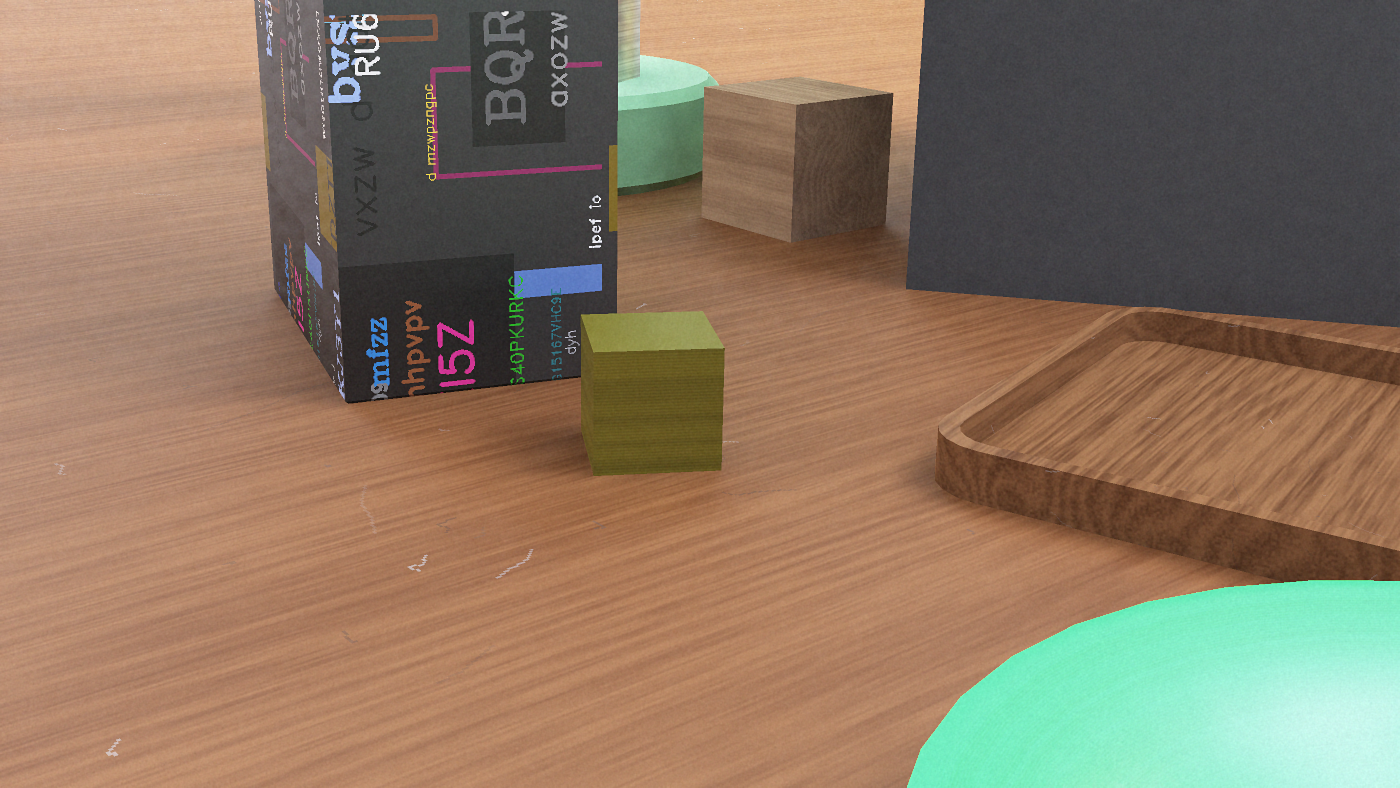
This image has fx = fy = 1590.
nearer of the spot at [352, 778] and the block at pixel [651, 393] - The spot at [352, 778]
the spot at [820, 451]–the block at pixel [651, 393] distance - 41 mm
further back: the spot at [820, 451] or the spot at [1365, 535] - The spot at [820, 451]
